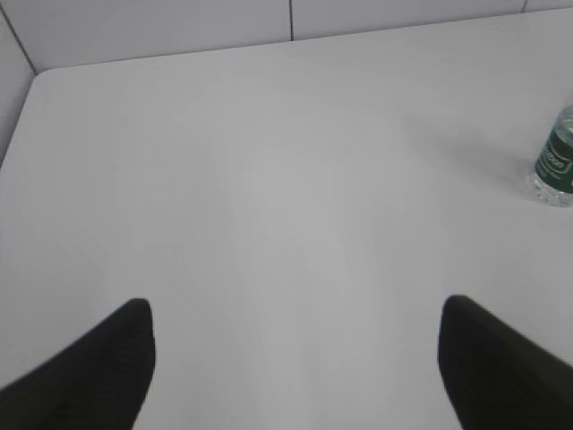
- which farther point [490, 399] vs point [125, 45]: Point [125, 45].
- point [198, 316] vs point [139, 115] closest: Point [198, 316].
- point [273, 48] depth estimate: 26.7 inches.
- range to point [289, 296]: 15.4 inches.
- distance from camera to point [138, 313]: 4.3 inches.
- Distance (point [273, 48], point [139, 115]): 9.1 inches.
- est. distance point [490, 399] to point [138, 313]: 3.2 inches.
